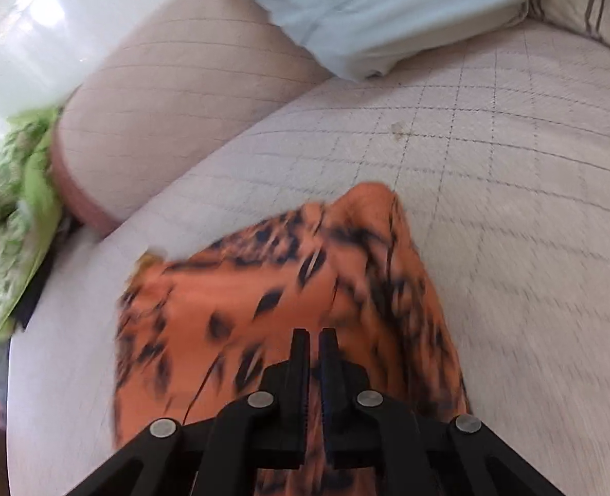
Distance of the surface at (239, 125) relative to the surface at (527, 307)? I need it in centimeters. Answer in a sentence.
distance from the surface at (527, 307) to the surface at (239, 125) is roughly 38.2 centimeters
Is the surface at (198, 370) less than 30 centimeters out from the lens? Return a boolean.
True
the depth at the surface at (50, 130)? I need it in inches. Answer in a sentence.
The surface at (50, 130) sits 18.2 inches from the camera.
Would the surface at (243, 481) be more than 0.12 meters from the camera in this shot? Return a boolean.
False
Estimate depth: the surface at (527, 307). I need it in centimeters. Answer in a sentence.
The z-distance from the camera to the surface at (527, 307) is 13.4 centimeters.
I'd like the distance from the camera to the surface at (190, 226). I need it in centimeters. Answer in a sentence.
In camera coordinates, the surface at (190, 226) has a depth of 33.1 centimeters.
